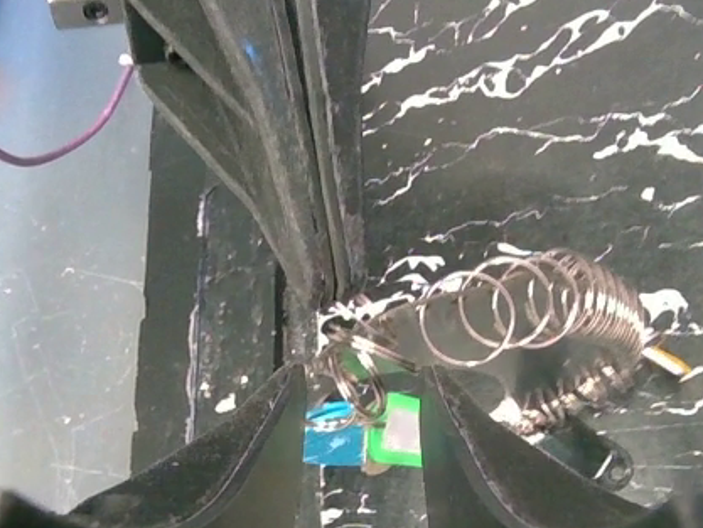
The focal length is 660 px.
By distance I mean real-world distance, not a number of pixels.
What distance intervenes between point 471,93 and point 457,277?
4.49 inches

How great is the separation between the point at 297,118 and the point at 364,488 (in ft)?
0.906

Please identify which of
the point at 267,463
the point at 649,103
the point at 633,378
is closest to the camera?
the point at 267,463

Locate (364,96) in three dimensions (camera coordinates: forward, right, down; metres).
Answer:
(0.440, 0.009, -0.109)

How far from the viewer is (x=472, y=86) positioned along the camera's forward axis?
39.9cm

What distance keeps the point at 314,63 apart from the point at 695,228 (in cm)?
25.3

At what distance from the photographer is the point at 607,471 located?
0.970 ft

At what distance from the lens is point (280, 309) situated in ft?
1.432

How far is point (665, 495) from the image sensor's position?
28.2cm

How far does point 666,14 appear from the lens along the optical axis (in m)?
0.349

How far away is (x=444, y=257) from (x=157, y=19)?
252 millimetres

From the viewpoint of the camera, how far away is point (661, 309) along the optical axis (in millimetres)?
306

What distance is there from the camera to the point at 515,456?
90mm

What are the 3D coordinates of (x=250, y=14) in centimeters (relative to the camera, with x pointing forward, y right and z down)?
(11.9, -1.8, -4.4)

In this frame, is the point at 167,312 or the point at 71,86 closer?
the point at 167,312

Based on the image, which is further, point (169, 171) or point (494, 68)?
point (169, 171)

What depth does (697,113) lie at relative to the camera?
0.325m

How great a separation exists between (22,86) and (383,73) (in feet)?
1.426

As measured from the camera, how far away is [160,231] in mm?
506

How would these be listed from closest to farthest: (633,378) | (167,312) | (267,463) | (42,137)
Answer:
(267,463) < (633,378) < (167,312) < (42,137)

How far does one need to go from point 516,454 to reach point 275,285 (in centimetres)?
35.6

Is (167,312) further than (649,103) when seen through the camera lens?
Yes

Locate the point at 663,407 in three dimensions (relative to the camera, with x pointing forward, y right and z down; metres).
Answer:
(0.293, 0.142, 0.065)
